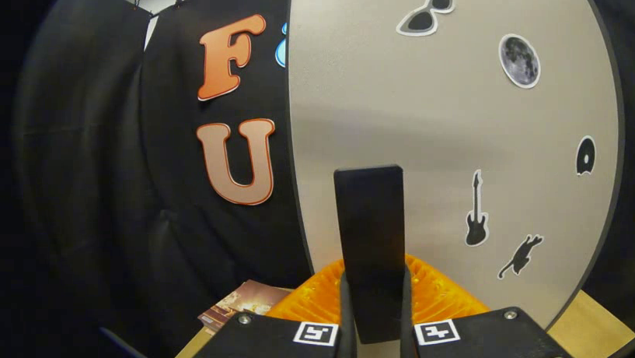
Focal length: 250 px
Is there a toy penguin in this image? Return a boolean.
false
brown printed booklet visible? Return a boolean.
true
